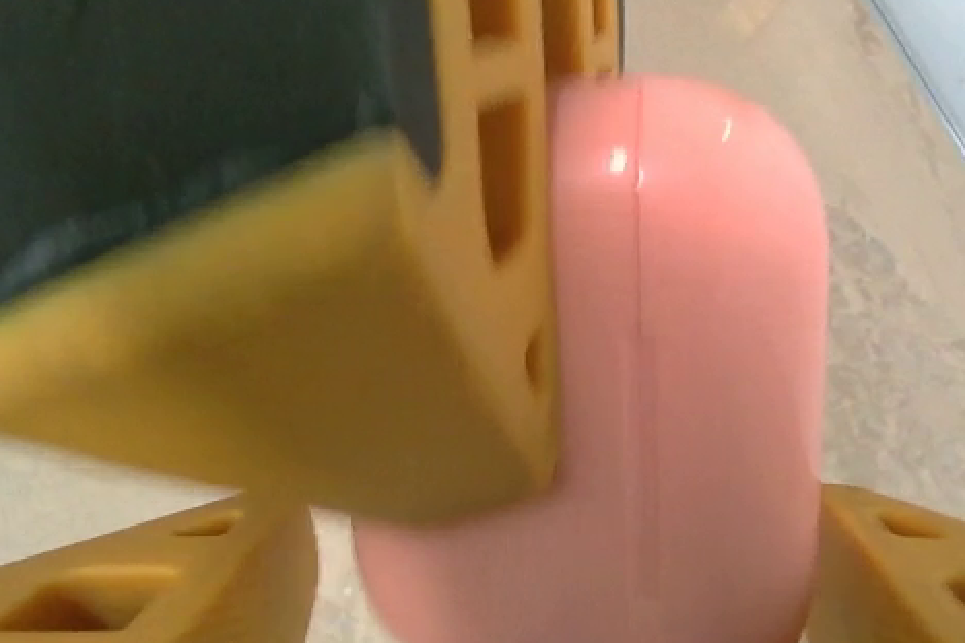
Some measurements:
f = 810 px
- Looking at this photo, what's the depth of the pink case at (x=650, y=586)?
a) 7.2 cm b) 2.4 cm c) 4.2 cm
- a
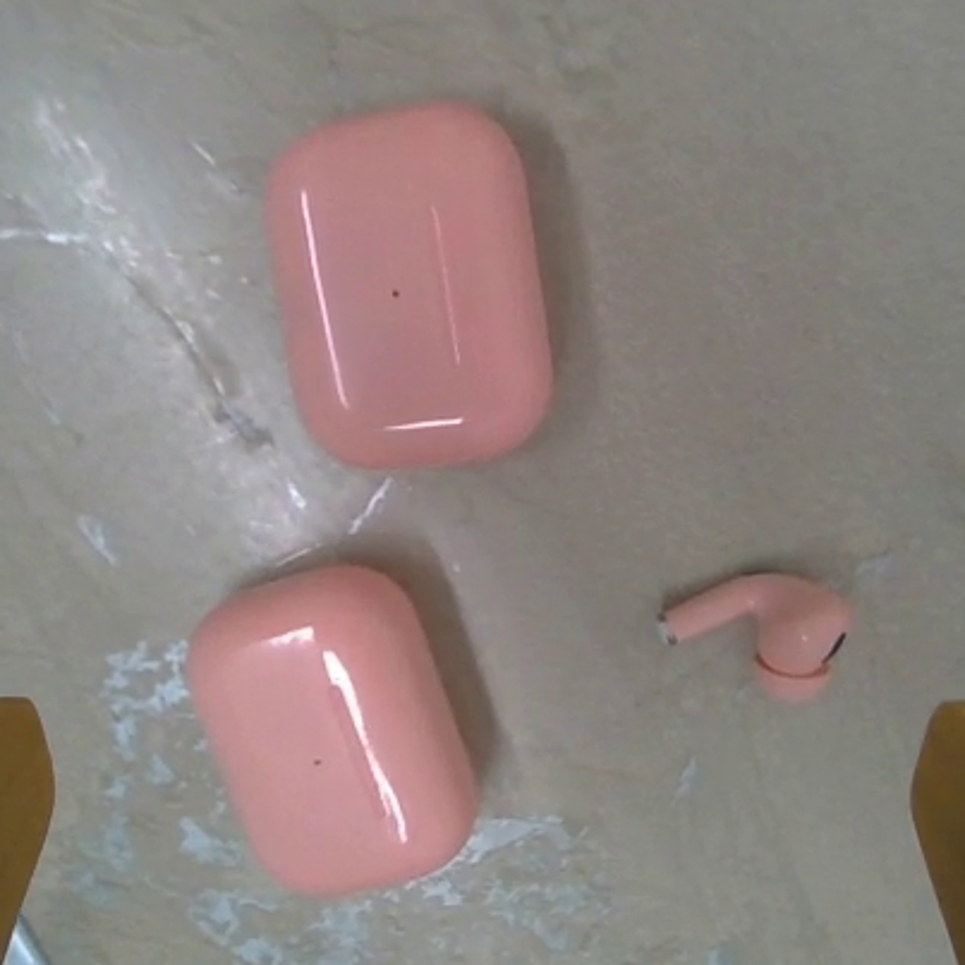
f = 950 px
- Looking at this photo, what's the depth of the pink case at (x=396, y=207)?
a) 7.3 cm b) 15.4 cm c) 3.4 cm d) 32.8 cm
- b
